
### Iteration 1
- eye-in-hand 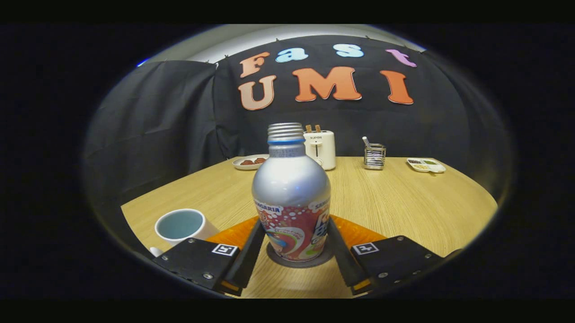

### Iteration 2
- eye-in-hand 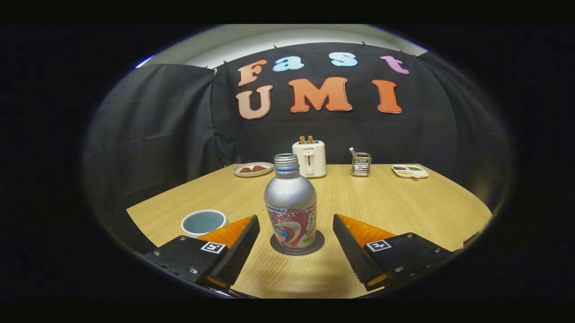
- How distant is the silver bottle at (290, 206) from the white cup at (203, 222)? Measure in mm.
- About 154 mm
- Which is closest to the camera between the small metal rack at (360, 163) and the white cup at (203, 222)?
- The white cup
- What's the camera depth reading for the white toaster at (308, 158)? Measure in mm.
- About 625 mm
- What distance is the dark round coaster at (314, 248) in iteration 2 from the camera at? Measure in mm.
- About 216 mm
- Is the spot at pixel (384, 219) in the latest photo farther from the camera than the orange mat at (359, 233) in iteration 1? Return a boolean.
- True
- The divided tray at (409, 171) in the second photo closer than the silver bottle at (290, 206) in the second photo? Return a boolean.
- False
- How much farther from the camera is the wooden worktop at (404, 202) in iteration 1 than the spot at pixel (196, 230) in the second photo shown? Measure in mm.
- 87 mm
